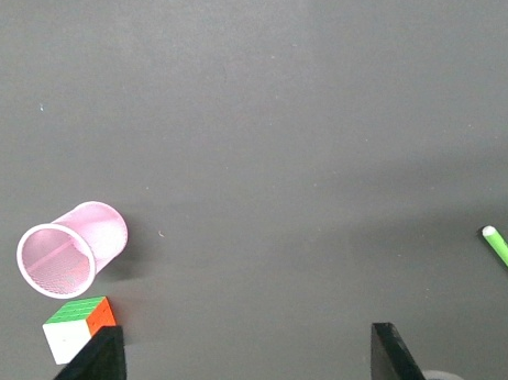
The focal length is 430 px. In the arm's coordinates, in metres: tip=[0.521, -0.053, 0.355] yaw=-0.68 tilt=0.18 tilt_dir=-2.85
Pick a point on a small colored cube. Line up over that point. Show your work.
Small colored cube: pixel (78, 325)
Spot straight below the gripper: (298, 172)
Offset right in the image ~ -0.271 m
Offset up in the image ~ -0.185 m
Image right, in the arm's axes = (cos(yaw), sin(yaw)) = (cos(-0.68), sin(-0.68)) = (0.778, -0.629)
Image up, in the arm's axes = (-sin(yaw), cos(yaw)) = (0.629, 0.778)
Move = offset right * image right + offset up * image up = -0.271 * (0.778, -0.629) + (-0.185) * (0.629, 0.778) = (-0.327, 0.027) m
New position = tip + move = (0.521, -0.053) + (-0.327, 0.027) = (0.194, -0.026) m
Distance to move = sqrt((-0.327)**2 + 0.027**2) = 0.328 m
Lined up already (within 0.02 m)? 0.328 >= 0.02, so no
